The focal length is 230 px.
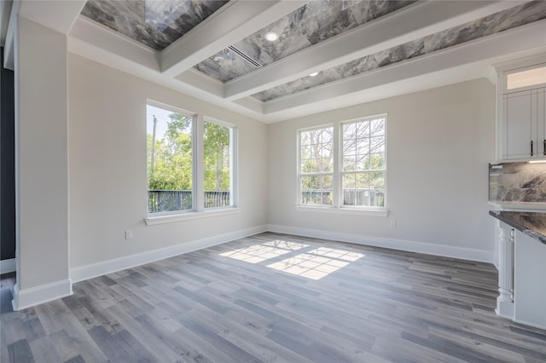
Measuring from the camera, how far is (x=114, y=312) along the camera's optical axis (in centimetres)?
214

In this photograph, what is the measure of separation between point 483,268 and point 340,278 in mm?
2030

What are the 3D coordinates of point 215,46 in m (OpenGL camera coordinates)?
(-0.66, 1.56, -2.68)

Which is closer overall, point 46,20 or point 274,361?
point 274,361

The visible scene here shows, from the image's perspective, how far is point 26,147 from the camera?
7.45 ft

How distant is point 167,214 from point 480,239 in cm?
488

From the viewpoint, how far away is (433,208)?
383 cm

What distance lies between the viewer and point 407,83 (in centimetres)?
362

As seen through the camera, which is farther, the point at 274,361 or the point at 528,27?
the point at 528,27

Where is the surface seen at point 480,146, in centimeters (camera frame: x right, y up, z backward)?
(312, 53, -349)

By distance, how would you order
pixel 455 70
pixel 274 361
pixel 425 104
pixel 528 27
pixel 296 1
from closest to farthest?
pixel 274 361, pixel 296 1, pixel 528 27, pixel 455 70, pixel 425 104

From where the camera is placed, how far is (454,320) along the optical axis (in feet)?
6.53

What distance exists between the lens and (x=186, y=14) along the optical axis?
8.25 ft

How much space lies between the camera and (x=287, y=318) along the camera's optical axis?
2.05 metres

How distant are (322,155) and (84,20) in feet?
14.0

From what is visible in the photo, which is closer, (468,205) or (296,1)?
(296,1)

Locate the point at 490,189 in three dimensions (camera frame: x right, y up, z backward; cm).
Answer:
(317, -12, -339)

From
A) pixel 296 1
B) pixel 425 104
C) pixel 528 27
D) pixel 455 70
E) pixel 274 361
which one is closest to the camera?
pixel 274 361

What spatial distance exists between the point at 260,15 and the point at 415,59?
2393 mm

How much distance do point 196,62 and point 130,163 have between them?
1.68 meters

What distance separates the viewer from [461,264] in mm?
3320

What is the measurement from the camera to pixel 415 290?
2559 mm

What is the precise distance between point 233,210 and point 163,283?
2300 mm
